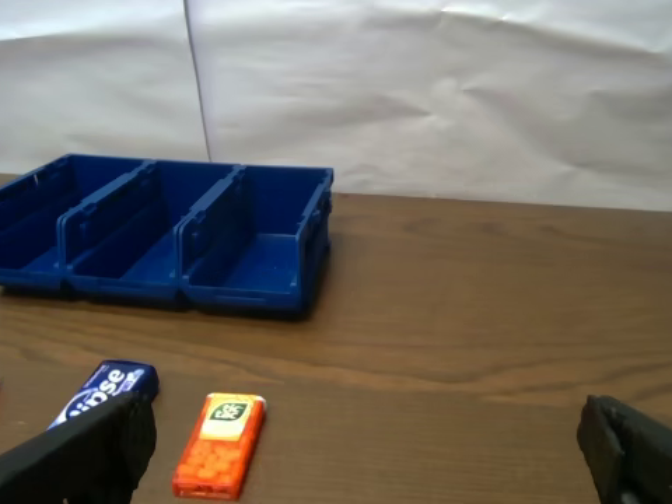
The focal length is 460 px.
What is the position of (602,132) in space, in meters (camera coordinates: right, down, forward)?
(0.325, -0.146, 0.533)

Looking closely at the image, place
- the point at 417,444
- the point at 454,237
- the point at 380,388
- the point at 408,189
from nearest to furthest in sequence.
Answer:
the point at 417,444, the point at 380,388, the point at 454,237, the point at 408,189

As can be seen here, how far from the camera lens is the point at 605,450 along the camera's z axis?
86 millimetres

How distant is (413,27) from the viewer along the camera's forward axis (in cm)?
48.0

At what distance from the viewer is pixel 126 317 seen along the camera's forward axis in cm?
39.7

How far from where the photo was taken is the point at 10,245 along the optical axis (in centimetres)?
42.8

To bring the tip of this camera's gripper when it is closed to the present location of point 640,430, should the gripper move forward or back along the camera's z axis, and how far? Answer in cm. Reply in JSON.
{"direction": "back", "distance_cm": 2.3}

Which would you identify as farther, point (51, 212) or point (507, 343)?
point (51, 212)

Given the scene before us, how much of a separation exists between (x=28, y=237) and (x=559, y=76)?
0.58 m

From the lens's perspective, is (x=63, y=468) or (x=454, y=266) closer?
(x=63, y=468)

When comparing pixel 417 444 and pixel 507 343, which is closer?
pixel 417 444

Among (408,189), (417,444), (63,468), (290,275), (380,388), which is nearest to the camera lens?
(63,468)

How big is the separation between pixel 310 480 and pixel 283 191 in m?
0.31

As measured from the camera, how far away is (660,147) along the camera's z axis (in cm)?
53.3

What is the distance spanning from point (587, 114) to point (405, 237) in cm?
26.5

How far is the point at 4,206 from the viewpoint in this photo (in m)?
0.42

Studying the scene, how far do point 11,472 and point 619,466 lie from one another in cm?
9.9

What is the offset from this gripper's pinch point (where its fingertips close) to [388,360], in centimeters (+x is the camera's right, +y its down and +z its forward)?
(3.3, 5.2, 25.1)

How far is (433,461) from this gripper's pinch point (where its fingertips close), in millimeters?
205

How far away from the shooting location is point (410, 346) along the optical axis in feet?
1.19

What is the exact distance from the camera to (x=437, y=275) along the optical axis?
1.492 feet

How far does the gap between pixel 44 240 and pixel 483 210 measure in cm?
49.1

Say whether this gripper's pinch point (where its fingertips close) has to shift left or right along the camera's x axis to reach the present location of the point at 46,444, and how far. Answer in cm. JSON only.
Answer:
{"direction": "left", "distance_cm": 5.2}

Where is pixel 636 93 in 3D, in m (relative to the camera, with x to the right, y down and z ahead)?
(0.350, -0.186, 0.507)

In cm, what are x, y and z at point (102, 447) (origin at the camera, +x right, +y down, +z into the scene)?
(-4.0, 3.4, 8.2)

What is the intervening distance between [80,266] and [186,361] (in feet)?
0.44

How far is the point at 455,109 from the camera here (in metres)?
0.55
